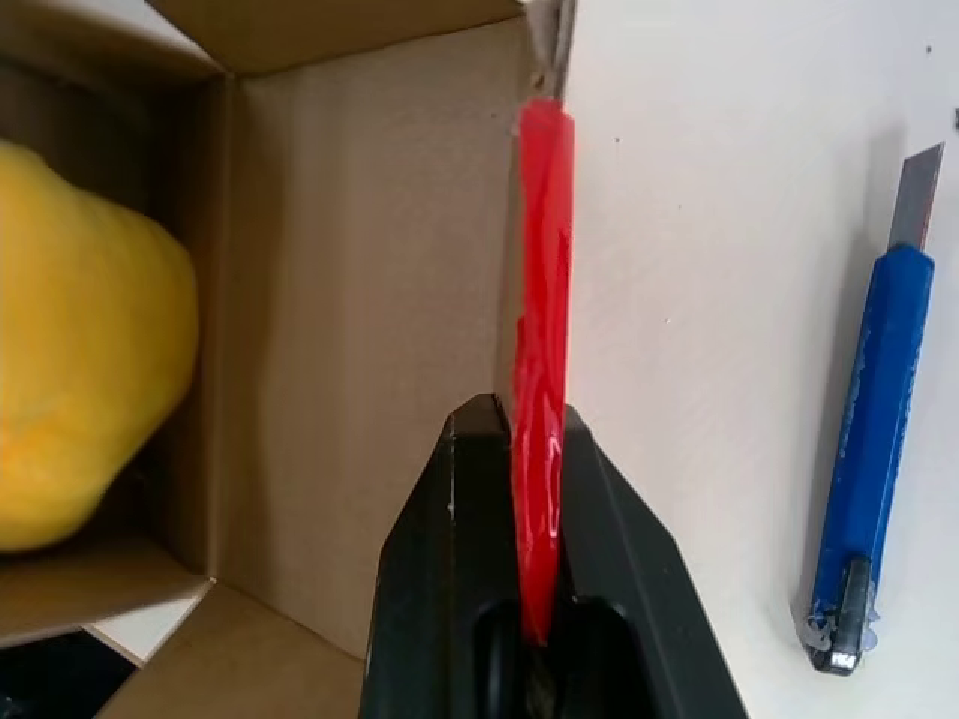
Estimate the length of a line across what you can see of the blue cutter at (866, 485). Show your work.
Actual size ~ 15.0 cm
Edge pixels: (833, 673), (926, 149)
Size in pixels = sqrt((926 - 833)**2 + (673 - 149)**2) = 532 px
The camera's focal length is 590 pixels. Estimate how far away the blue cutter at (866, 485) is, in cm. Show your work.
Depth = focal length * actual size / size in pixels = 590 * 15.0 / 532 = 16.6 cm
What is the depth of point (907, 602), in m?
0.170
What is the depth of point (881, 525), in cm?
16.1
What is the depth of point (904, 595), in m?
0.170
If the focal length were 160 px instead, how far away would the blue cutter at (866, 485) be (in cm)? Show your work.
Depth = focal length * actual size / size in pixels = 160 * 15.0 / 532 = 4.5 cm
